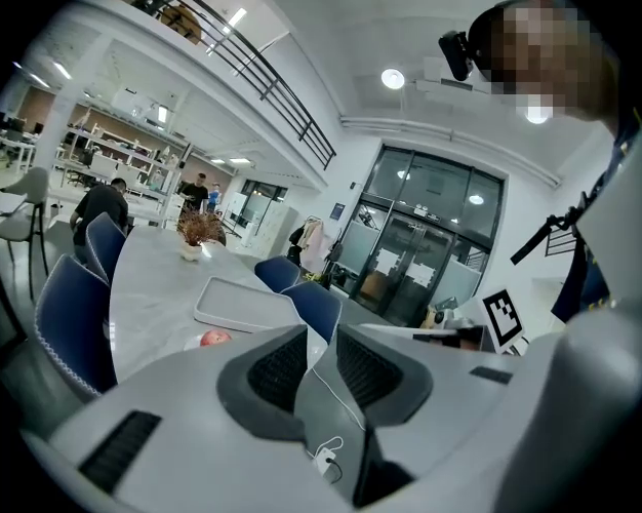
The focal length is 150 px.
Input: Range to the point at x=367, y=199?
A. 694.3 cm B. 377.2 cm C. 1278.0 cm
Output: B
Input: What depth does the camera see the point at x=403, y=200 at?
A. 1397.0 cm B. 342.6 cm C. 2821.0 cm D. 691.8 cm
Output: B
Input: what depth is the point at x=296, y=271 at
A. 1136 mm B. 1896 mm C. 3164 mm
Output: A
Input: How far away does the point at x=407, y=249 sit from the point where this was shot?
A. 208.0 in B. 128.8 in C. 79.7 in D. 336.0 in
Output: B
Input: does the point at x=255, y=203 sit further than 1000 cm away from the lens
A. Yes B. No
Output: B
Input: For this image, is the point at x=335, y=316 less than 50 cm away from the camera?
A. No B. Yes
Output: A
